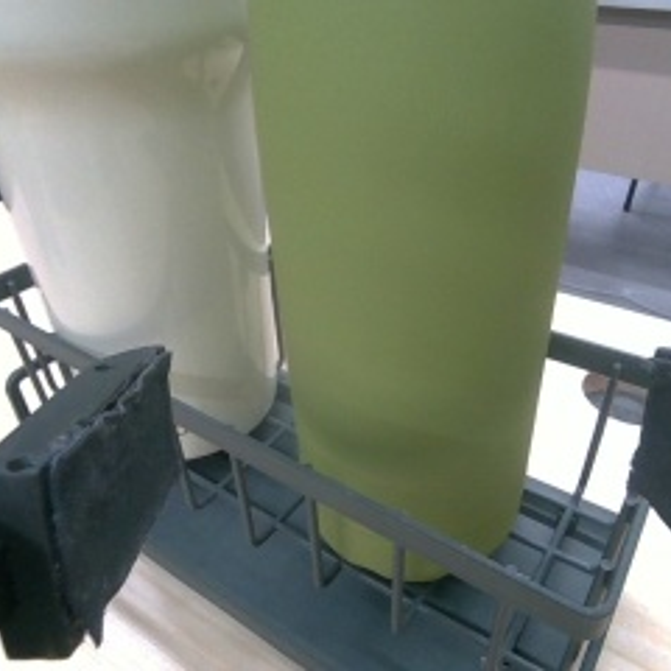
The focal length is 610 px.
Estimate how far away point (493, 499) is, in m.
0.164
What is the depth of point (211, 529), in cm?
23.6
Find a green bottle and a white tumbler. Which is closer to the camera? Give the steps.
Green bottle: pixel (420, 93), depth ≈ 10.2 cm
White tumbler: pixel (99, 82), depth ≈ 15.0 cm
Depths: 10.2 < 15.0
Closer to the camera: green bottle
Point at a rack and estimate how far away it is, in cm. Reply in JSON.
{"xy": [465, 613], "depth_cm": 20.1}
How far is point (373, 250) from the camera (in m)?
0.120
